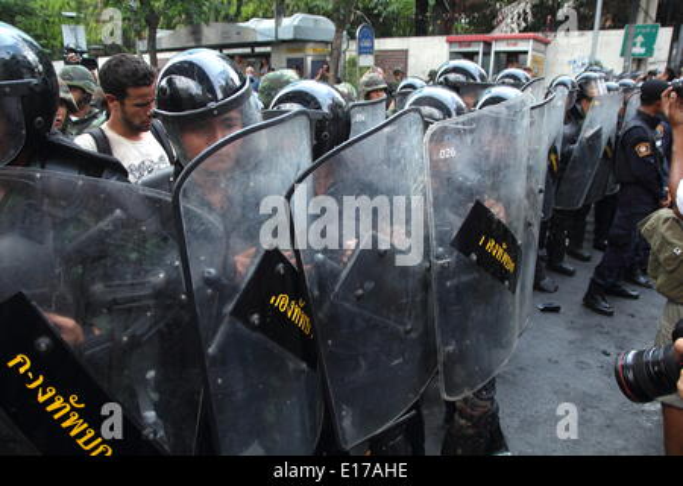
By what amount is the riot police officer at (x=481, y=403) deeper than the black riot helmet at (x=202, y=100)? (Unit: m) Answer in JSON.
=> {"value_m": 0.37}
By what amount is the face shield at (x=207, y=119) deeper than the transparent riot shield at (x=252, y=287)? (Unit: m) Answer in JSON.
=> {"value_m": 0.40}
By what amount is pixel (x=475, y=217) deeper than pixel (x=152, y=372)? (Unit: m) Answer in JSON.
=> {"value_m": 0.53}
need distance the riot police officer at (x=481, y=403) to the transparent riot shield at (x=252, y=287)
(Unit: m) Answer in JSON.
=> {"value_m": 1.16}
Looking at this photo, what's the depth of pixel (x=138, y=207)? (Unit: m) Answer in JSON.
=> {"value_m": 1.83}
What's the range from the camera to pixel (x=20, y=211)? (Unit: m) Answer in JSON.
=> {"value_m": 1.72}
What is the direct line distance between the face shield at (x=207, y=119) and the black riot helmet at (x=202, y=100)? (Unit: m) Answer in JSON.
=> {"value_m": 0.07}
